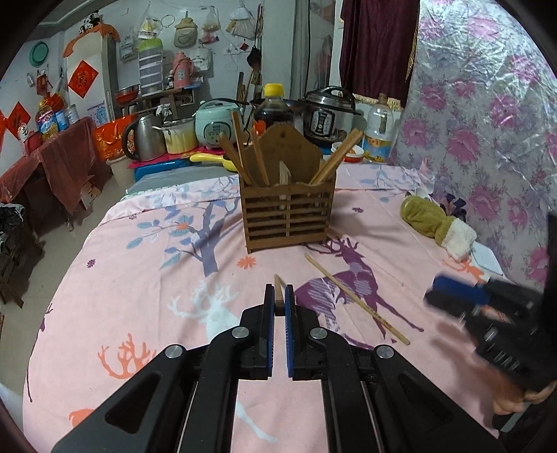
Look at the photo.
Query: Give a pixel on the loose chopstick, and its distance along the optical axis in cm. Answer None if you can't see it.
Result: (355, 298), 28.2 centimetres
Query: Which is at less depth: the slatted wooden holder or the spot at (348, 329)? Answer None if you can't see it.
Result: The spot at (348, 329)
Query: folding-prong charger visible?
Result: No
Query: Let me know the depth of the spot at (169, 266). Report lengths in cm.
Result: 31.9 centimetres
Query: What is the depth value of the spot at (341, 341), in cm?
Result: 7.4 centimetres
